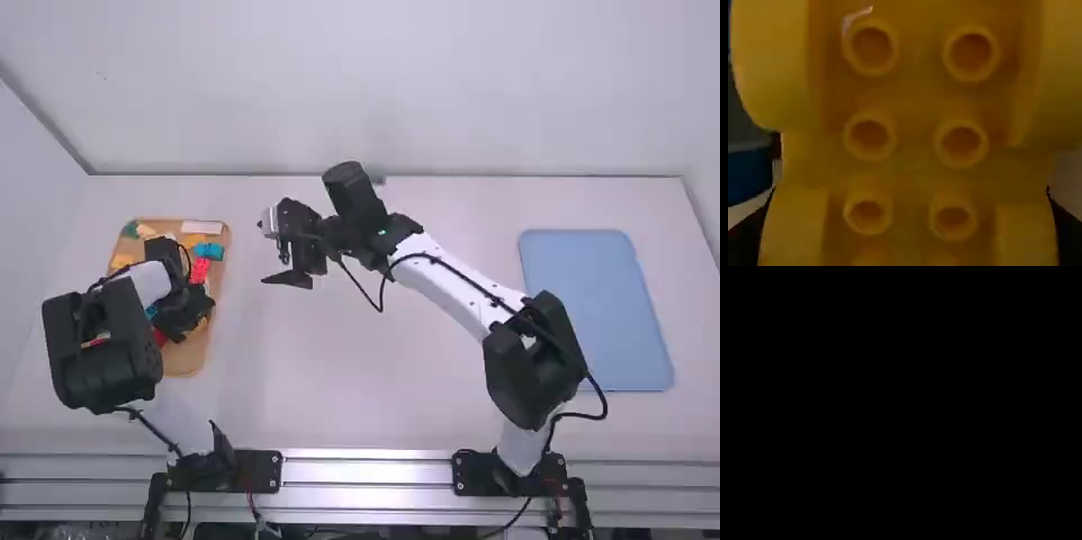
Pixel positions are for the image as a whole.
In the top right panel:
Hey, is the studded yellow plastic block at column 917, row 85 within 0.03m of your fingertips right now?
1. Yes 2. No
2.
